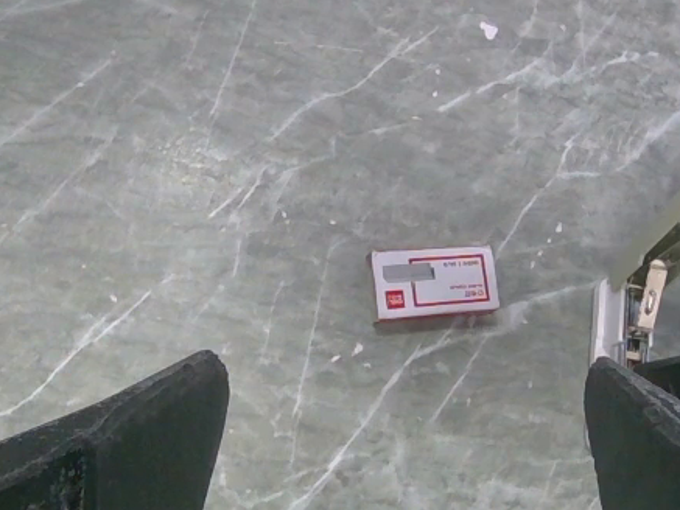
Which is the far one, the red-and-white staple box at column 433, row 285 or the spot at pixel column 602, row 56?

The spot at pixel column 602, row 56

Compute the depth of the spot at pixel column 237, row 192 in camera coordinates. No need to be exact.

38 cm

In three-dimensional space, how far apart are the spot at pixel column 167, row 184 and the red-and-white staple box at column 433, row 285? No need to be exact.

15 cm

